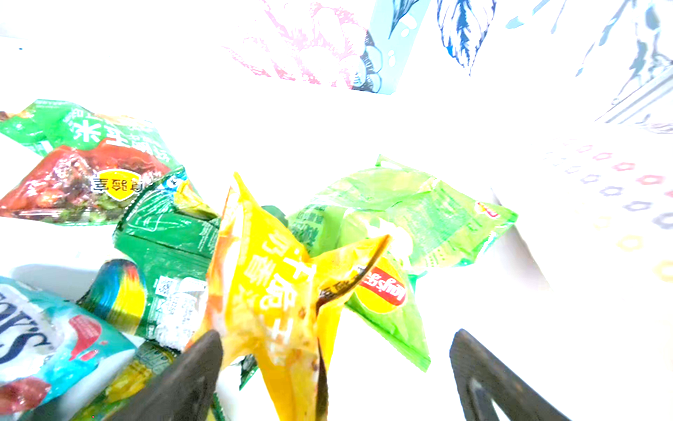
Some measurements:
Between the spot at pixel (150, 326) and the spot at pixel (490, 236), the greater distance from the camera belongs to the spot at pixel (490, 236).
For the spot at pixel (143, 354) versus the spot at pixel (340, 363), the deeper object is the spot at pixel (340, 363).
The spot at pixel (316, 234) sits 8 in from the camera.
